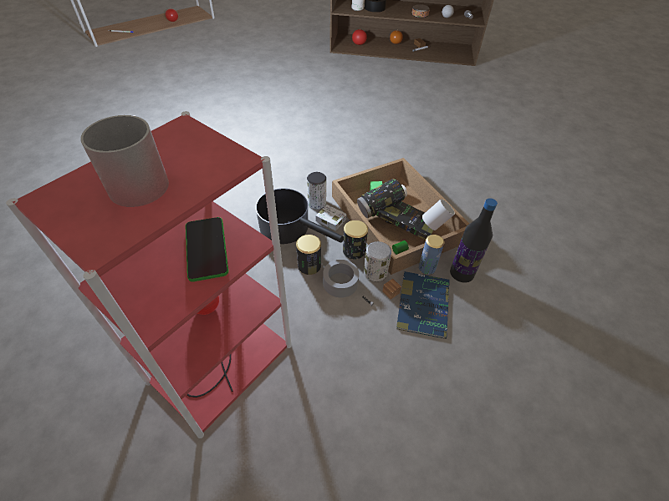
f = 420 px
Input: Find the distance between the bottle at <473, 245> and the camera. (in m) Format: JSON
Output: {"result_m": 1.17}
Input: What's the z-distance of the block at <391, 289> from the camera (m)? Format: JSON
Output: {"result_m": 1.23}
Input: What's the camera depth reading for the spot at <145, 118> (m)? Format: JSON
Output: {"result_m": 1.84}
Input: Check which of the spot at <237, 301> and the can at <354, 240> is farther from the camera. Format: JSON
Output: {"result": "can at <354, 240>"}
